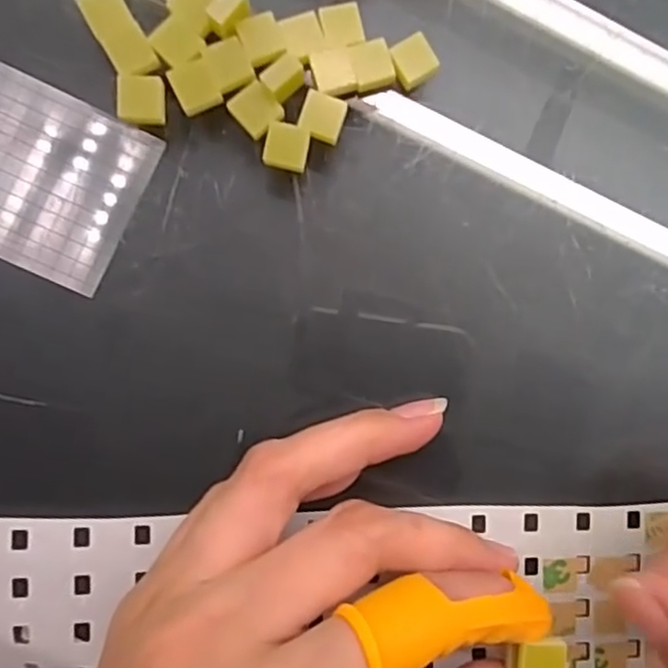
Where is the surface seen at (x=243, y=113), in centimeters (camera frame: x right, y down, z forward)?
(-2.2, -5.6, 17.6)

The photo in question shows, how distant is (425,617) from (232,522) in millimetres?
46

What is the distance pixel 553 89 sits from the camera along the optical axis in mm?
926

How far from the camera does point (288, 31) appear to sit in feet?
0.579

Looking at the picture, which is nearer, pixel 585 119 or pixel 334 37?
pixel 334 37

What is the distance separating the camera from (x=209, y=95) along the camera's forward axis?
0.177 m

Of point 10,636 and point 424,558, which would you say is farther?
point 10,636

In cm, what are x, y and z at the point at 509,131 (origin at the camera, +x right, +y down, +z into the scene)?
(25.3, -28.8, 94.6)

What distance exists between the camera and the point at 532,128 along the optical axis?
3.099ft

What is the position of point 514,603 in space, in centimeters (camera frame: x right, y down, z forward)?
(4.2, 6.3, 14.9)

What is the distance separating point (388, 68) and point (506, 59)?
829 millimetres

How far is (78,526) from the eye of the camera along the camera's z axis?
0.176m

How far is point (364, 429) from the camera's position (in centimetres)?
15.9

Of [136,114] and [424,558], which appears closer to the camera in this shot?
[424,558]

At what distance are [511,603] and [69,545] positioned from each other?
4.33 inches

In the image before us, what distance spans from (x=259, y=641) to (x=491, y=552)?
6.1 cm

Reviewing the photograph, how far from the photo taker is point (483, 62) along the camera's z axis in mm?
916

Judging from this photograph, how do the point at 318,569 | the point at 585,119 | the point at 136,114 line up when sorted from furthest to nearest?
the point at 585,119 > the point at 136,114 > the point at 318,569

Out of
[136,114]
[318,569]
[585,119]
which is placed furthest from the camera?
[585,119]

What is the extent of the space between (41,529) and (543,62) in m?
0.921

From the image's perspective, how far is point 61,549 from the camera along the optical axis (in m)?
0.175

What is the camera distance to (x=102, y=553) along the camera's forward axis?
175mm

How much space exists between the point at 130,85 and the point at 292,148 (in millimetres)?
41
